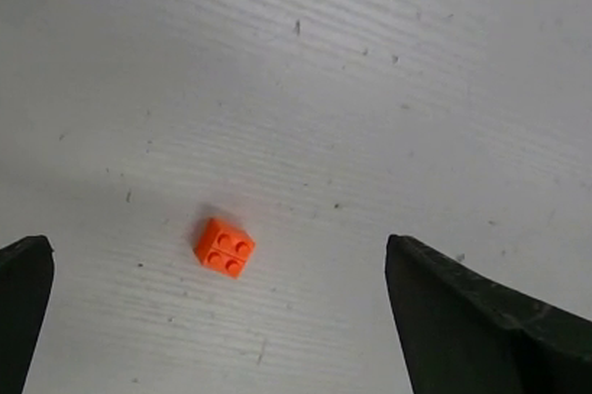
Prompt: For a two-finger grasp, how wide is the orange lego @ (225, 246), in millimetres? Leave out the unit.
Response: 19

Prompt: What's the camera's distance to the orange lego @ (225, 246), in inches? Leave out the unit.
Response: 8.2

